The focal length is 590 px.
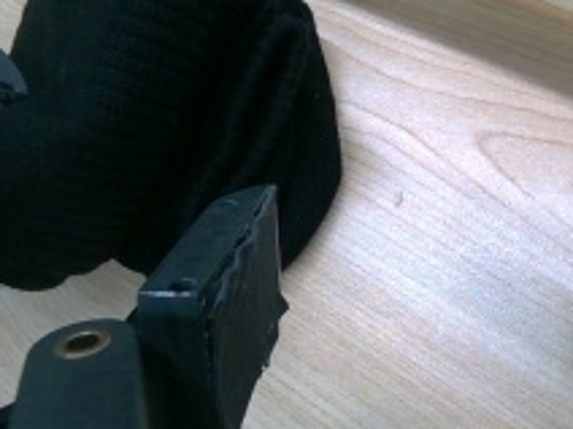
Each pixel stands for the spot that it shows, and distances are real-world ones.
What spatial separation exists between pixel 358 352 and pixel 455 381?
2.4cm

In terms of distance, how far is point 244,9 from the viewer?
11.5 centimetres

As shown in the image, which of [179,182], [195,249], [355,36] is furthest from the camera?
[355,36]

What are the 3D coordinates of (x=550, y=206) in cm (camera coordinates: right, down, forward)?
(6.4, -0.2, 13.5)

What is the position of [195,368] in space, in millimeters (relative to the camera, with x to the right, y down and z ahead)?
(-9, 17, 67)

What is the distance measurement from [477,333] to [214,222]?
0.076 metres

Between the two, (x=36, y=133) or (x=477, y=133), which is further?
(x=477, y=133)

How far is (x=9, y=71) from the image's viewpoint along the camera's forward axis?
124 mm

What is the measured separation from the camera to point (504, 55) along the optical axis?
15.3 cm

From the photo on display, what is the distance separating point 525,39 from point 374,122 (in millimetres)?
48

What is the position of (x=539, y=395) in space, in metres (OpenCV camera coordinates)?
(0.055, 0.040, 0.122)

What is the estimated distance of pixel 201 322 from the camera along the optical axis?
0.065m

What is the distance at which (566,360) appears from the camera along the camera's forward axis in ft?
0.401

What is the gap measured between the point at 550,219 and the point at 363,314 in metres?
0.051

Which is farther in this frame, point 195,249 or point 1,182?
point 1,182

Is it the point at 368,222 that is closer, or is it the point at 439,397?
the point at 439,397

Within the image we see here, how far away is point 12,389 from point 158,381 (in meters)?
0.117

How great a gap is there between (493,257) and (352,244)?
0.035 metres

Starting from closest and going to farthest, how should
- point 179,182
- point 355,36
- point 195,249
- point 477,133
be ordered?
1. point 195,249
2. point 179,182
3. point 477,133
4. point 355,36

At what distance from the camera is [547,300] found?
128 mm

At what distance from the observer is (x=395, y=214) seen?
0.486 feet

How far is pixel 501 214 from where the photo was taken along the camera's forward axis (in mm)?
138

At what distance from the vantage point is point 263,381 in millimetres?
144
